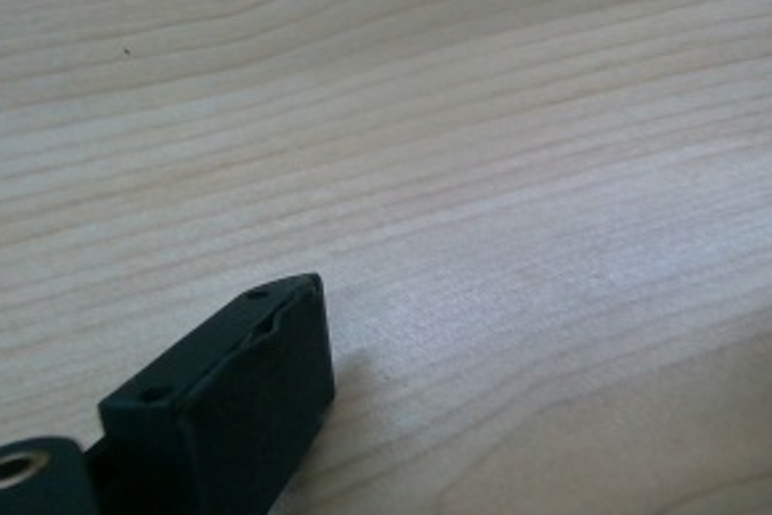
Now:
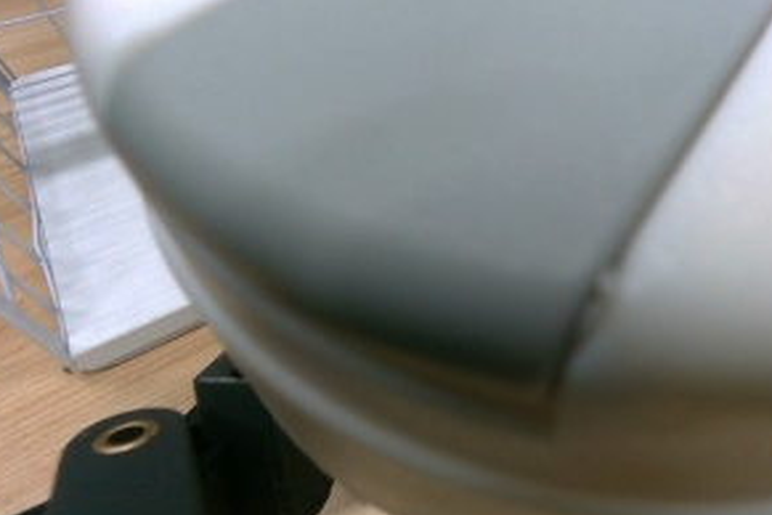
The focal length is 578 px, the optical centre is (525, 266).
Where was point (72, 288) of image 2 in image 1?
out of view
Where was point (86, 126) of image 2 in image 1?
out of view
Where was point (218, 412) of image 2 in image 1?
on the gripper
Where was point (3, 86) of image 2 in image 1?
out of view
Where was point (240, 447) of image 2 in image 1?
on the gripper
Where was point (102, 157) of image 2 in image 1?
out of view
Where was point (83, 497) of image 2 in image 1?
on the gripper
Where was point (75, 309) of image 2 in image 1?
out of view
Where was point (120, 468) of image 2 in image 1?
on the gripper
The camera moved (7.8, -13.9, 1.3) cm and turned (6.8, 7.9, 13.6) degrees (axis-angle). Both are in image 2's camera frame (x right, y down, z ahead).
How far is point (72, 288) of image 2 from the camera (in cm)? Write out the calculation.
Match in image 1: out of view, so can't triangulate
Depth by eye ≈ 18.1 cm
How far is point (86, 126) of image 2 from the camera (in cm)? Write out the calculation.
Match in image 1: out of view, so can't triangulate
Depth by eye ≈ 22.4 cm
